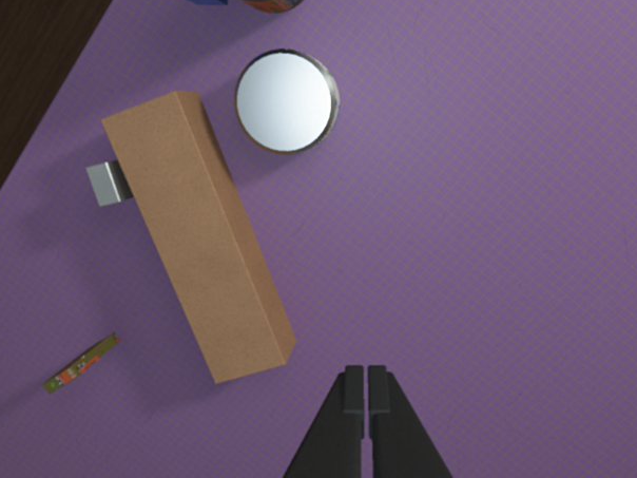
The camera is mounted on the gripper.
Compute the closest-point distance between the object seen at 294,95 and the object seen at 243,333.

3.4 cm

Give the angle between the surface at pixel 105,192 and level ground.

0 degrees

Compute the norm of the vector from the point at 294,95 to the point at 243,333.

21.0 cm

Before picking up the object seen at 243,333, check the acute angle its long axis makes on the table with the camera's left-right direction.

70 degrees

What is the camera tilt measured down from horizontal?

72 degrees

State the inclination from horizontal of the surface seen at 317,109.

0 degrees

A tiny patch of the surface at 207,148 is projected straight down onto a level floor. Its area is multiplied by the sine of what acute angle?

0 degrees

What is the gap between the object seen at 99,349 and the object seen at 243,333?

10.4 cm

